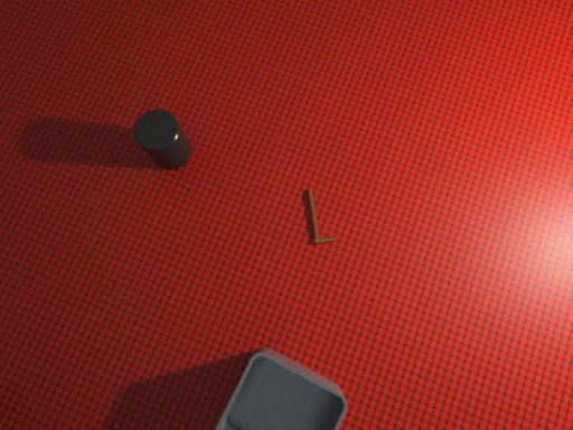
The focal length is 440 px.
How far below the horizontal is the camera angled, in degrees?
77°.
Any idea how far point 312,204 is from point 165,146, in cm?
18.2 centimetres.
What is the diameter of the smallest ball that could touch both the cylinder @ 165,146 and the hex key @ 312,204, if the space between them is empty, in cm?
15.2 centimetres.
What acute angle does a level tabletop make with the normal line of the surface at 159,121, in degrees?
90°.
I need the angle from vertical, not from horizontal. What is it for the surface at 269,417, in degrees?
90°.
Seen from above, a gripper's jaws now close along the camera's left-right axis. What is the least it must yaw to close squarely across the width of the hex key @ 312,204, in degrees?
4°.
